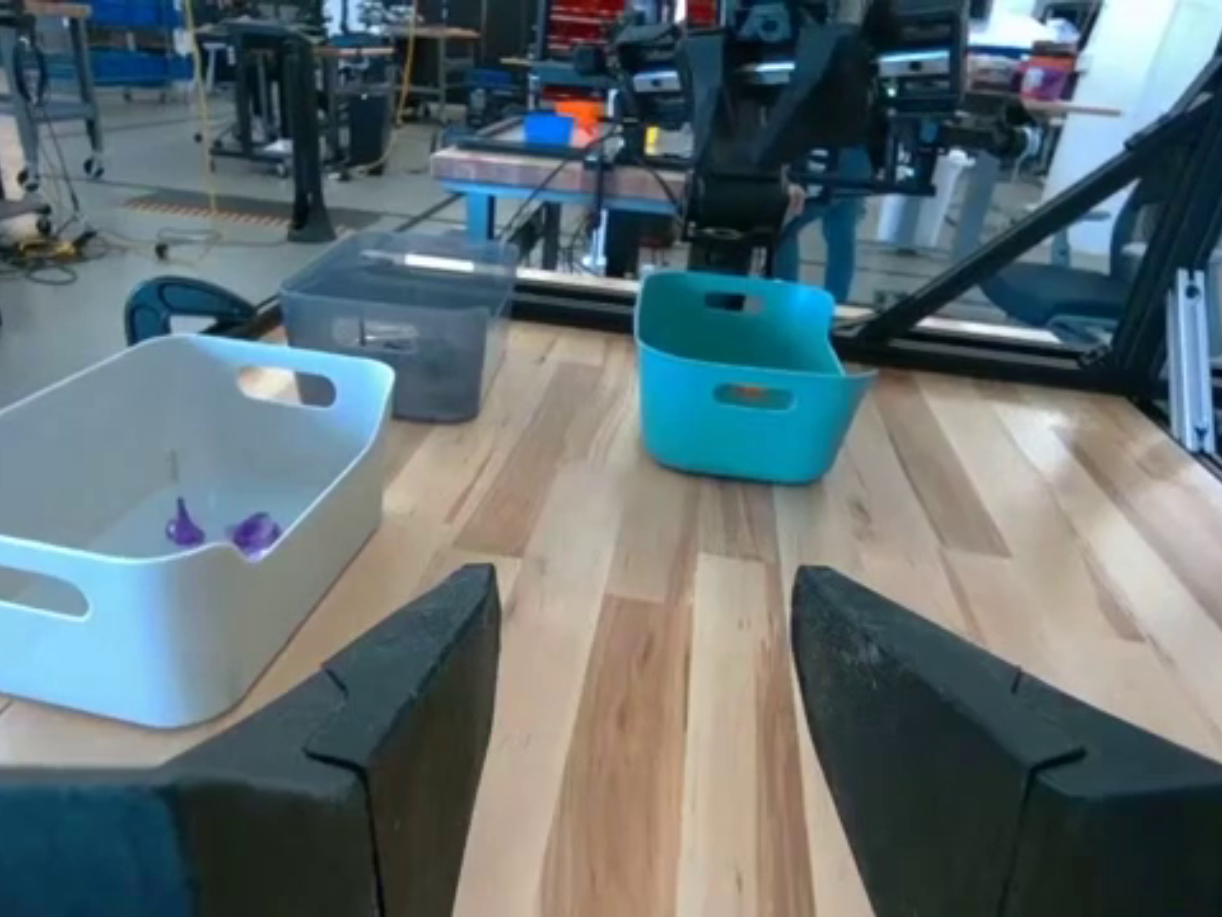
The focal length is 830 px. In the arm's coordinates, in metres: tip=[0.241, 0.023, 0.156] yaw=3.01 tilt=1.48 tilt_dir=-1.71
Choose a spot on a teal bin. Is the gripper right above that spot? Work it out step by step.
Teal bin: pixel (752, 393)
Where the gripper would land: below the picture
Gap right in the picture ≈ 0.097 m
Gap up in the picture ≈ 0.372 m
Picture right, in the arm's axes = (cos(yaw), sin(yaw)) = (cos(3.01), sin(3.01)) = (-0.991, 0.131)
Picture up, in the arm's axes = (-sin(yaw), cos(yaw)) = (-0.131, -0.991)
Move = gap right · picture right + gap up · picture up = 0.097 · (-0.991, 0.131) + 0.372 · (-0.131, -0.991) = (-0.145, -0.356) m
New position = tip + move = (0.241, 0.023) + (-0.145, -0.356) = (0.096, -0.333) m
Length of the move = √((-0.145)² + (-0.356)²) = 0.384 m
Lined up (within 0.02 m)? 0.384 ≥ 0.02, so no
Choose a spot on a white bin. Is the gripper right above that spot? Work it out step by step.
White bin: pixel (105, 622)
Where the gripper would land: below the picture
Gap right in the picture ≈ -0.166 m
Gap up in the picture ≈ 0.138 m
Picture right, in the arm's axes = (cos(yaw), sin(yaw)) = (cos(3.01), sin(3.01)) = (-0.991, 0.131)
Picture up, in the arm's axes = (-sin(yaw), cos(yaw)) = (-0.131, -0.991)
Move = gap right · picture right + gap up · picture up = -0.166 · (-0.991, 0.131) + 0.138 · (-0.131, -0.991) = (0.146, -0.159) m
New position = tip + move = (0.241, 0.023) + (0.146, -0.159) = (0.387, -0.136) m
Length of the move = √(0.146² + (-0.159)²) = 0.216 m
Lined up (within 0.02 m)? 0.216 ≥ 0.02, so no
